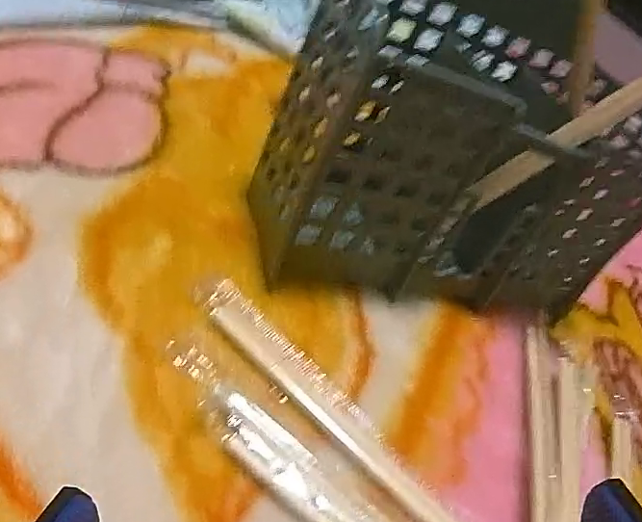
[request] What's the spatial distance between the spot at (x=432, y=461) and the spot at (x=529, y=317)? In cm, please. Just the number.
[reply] 12.4
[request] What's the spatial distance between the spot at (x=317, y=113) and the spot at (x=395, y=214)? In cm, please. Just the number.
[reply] 5.0
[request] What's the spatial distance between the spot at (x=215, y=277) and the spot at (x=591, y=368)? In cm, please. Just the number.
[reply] 19.8
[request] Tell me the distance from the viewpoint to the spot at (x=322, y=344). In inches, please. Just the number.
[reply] 9.0
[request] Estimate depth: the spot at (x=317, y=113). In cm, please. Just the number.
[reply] 21.3
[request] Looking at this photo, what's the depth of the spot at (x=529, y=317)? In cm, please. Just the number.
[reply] 29.9
